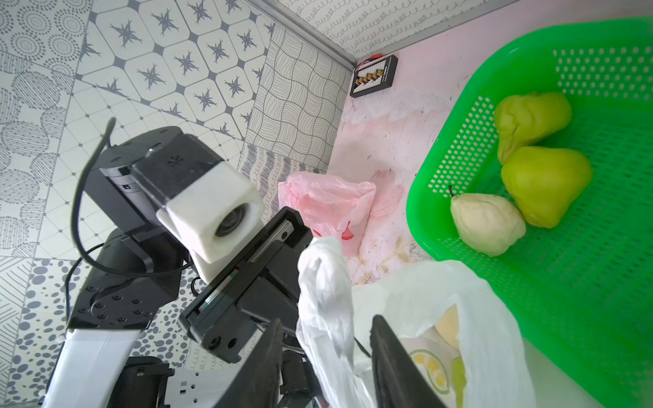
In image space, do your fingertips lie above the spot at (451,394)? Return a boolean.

True.

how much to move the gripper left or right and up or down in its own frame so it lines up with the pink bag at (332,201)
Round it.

To center the pink bag at (332,201) on the tool axis, the gripper moves 1 inch right and 5 inches down.

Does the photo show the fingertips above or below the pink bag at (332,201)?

In the photo, the fingertips are below the pink bag at (332,201).

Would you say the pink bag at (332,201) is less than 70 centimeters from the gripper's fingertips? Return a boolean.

True

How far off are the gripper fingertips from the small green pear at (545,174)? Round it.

roughly 11 inches

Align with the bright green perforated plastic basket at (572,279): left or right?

That's right.

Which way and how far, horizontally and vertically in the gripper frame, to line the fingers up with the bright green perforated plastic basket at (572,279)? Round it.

Move the gripper 11 inches right and 4 inches down.

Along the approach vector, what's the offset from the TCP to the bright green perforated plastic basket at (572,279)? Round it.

I'd say 5 inches.

